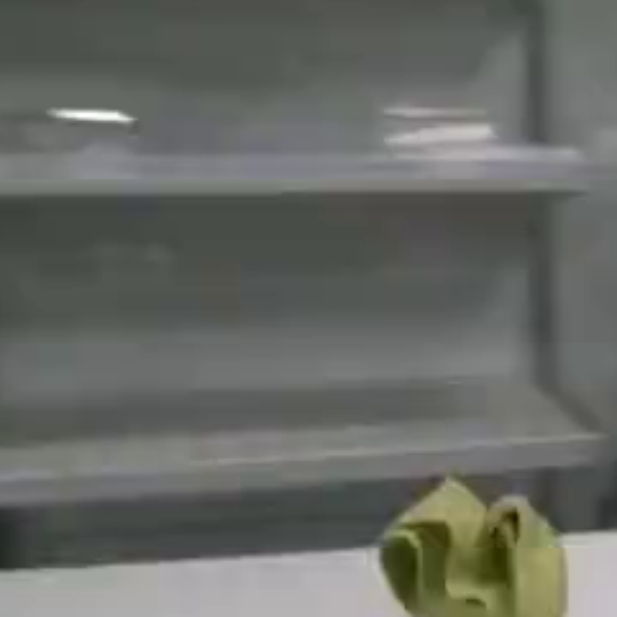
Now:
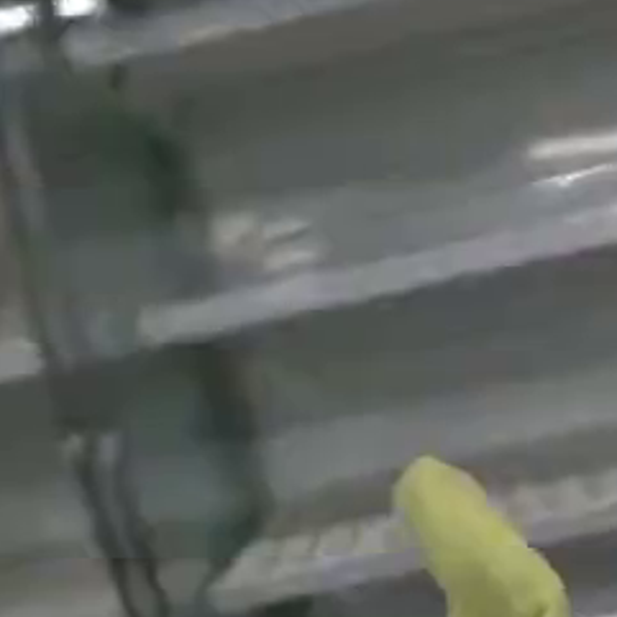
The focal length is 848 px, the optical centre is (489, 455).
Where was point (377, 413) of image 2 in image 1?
[124, 330]
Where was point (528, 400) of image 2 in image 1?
[292, 344]
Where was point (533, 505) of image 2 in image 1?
[277, 446]
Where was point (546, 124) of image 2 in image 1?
[352, 62]
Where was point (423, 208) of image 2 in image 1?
[207, 121]
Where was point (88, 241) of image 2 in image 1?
out of view
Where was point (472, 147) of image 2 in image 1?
[269, 67]
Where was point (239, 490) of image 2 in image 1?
out of view
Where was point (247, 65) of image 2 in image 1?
out of view
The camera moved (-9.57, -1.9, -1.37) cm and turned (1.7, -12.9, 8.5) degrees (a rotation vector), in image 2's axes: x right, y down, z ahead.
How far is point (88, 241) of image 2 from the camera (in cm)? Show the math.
In image 1: out of view, so can't triangulate
Estimated depth: about 102.5 cm
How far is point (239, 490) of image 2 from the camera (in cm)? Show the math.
In image 1: out of view, so can't triangulate
Estimated depth: about 142.9 cm
